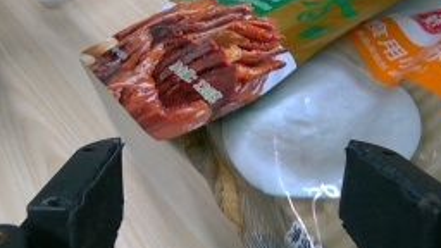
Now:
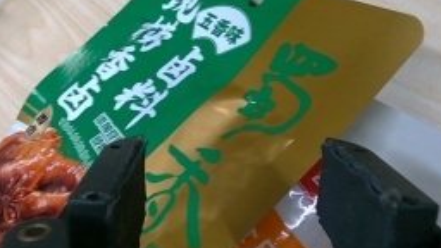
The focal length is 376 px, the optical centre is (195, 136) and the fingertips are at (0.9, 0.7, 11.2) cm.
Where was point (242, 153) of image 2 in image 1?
out of view
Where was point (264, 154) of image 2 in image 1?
out of view
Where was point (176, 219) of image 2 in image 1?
[332, 14]
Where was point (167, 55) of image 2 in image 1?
out of view
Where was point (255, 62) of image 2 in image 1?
out of view
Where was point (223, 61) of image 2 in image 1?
out of view
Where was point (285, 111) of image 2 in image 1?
out of view
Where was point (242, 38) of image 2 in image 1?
out of view
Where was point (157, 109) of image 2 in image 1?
out of view
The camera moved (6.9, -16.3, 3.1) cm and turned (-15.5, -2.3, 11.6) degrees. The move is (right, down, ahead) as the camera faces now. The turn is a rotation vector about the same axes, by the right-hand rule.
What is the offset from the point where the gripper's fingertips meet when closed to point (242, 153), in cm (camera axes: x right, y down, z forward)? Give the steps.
Match in image 1: out of view, so can't triangulate
Estimated depth ≈ 14.2 cm
Right of the camera = (x - centre x) × depth / focal length = (242 - 195) × 14.2 / 376 = 1.8 cm
Down from the camera = (y - centre y) × depth / focal length = (153 - 136) × 14.2 / 376 = 0.6 cm
From the fingertips = (right, down, depth) - fingertips = (1.8, 0.6, 14.2) - (0.9, 0.7, 11.2) = (0.9, -0.1, 3.0) cm
Would the fingertips close on that exact spot? no
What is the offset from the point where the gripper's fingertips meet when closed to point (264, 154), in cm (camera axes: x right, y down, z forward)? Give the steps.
Match in image 1: out of view, so can't triangulate
Estimated depth ≈ 13.7 cm
Right of the camera = (x - centre x) × depth / focal length = (264 - 195) × 13.7 / 376 = 2.5 cm
Down from the camera = (y - centre y) × depth / focal length = (154 - 136) × 13.7 / 376 = 0.7 cm
From the fingertips = (right, down, depth) - fingertips = (2.5, 0.7, 13.7) - (0.9, 0.7, 11.2) = (1.6, 0.0, 2.5) cm
Would the fingertips close on that exact spot? no
